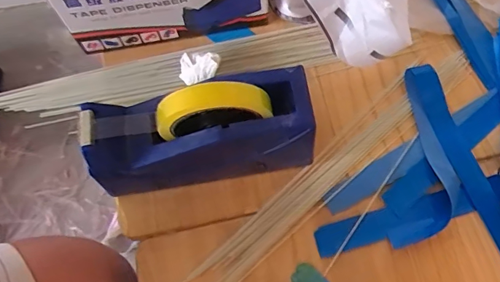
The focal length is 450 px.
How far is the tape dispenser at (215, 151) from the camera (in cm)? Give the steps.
Endpoints: (81, 151), (313, 112)
True size ~ 21.6 cm
Apparent size = sqrt((313 - 81)**2 + (151 - 112)**2) = 235 px
Distance from the camera = focal length * true size / apparent size = 450 * 21.6 / 235 = 41.4 cm
